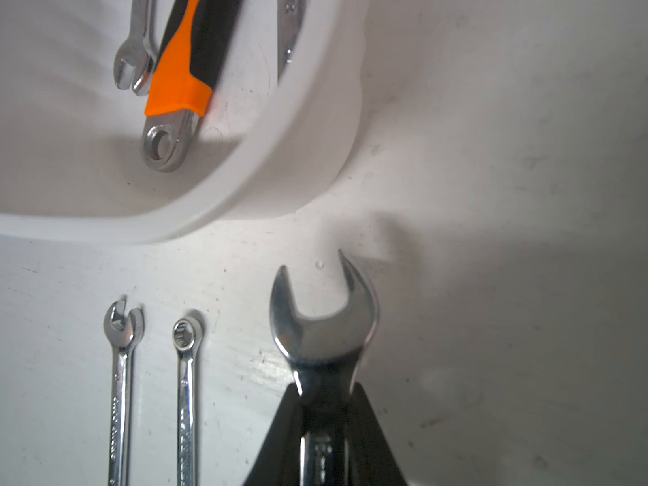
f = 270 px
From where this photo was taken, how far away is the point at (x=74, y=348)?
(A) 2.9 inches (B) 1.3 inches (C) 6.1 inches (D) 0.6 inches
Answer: (C) 6.1 inches
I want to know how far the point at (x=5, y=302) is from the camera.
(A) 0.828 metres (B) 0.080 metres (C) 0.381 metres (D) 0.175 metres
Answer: (D) 0.175 metres
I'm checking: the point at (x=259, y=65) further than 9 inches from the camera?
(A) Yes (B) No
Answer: (B) No
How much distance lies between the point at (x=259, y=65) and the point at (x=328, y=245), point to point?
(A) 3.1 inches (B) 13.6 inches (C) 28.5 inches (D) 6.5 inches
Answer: (A) 3.1 inches
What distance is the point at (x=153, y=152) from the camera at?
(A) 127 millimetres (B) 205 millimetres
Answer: (A) 127 millimetres
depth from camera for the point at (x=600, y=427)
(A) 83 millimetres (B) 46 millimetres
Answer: (A) 83 millimetres
